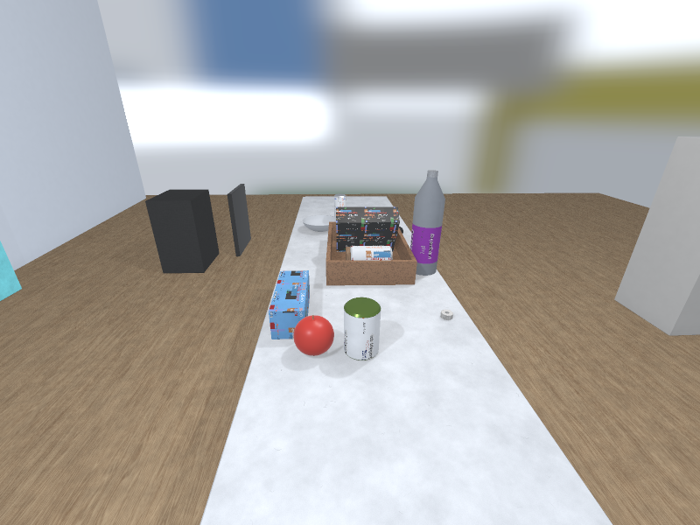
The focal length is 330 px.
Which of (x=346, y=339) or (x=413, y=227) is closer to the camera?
(x=346, y=339)

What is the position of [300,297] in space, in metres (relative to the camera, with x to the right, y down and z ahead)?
(-0.113, 0.081, 0.754)

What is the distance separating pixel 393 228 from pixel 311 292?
0.358 metres

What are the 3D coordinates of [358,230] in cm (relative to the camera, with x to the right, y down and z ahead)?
(2.7, -10.5, 109.2)

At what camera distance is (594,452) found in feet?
4.303

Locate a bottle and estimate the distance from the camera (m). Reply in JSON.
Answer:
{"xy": [427, 225], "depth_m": 0.964}

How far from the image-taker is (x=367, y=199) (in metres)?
1.928

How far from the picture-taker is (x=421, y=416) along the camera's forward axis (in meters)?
0.550

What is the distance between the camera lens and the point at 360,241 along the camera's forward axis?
114.1 cm

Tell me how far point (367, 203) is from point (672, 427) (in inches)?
67.31

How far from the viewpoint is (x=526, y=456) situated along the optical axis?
1.597 feet

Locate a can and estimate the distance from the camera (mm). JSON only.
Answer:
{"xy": [361, 328], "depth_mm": 636}

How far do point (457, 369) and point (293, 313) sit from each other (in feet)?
1.154

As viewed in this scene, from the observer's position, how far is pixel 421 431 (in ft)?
1.716

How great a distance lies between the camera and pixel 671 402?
154.3 cm

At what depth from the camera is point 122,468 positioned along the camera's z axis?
123.9 cm

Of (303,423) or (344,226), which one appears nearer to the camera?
(303,423)

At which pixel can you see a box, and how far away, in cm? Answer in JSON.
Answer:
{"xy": [366, 227], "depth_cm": 107.7}

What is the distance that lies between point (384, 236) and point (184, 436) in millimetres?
1161

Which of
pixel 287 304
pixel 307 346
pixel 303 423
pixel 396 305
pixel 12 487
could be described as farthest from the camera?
pixel 12 487
